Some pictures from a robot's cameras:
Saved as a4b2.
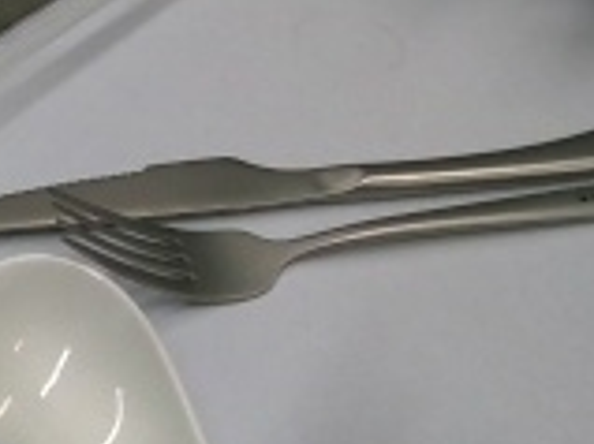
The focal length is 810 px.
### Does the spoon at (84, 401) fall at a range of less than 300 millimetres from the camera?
Yes

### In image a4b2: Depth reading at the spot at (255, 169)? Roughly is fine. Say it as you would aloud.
Two hundred thirty-three millimetres

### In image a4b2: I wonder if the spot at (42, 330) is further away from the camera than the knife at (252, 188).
No

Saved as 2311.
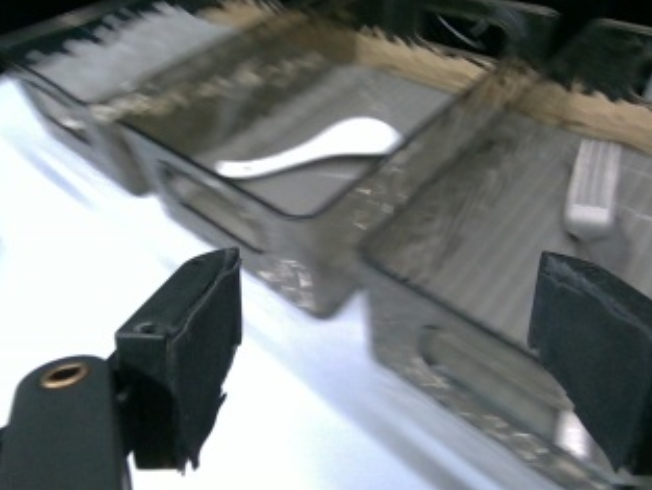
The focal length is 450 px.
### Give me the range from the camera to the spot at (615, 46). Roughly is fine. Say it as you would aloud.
Two hundred ninety-one millimetres

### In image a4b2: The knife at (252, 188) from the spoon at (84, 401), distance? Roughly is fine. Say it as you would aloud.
Eighty-four millimetres

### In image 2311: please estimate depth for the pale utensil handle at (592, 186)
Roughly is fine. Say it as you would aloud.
Two hundred seventy-five millimetres

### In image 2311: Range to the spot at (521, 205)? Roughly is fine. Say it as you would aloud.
Two hundred eighty-three millimetres

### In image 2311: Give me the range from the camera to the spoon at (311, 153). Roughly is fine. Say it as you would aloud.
Three hundred thirty-one millimetres

